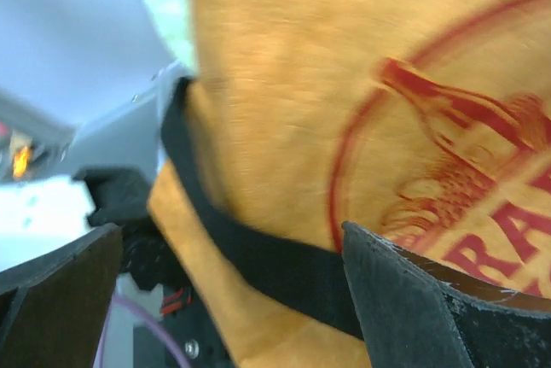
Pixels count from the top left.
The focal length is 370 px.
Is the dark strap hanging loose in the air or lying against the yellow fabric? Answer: The strap is lying against the yellow fabric in a curve.
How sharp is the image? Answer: Blurry, especially the background
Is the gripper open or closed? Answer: Open
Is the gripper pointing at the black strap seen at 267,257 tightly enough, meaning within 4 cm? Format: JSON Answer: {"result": true}
